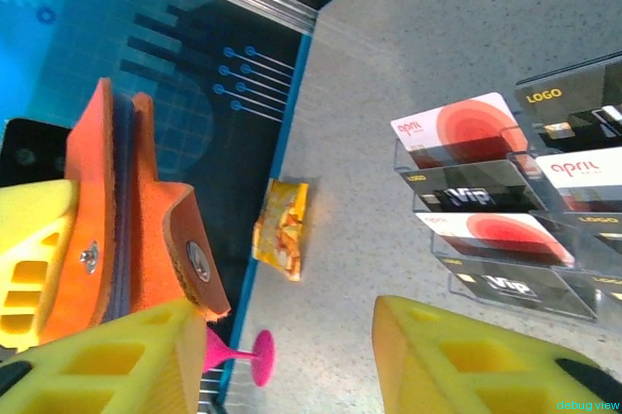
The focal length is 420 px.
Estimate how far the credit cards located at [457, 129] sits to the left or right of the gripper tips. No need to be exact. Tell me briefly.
Best guess: 10 centimeters to the right.
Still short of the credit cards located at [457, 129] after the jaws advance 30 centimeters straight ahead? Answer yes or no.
No
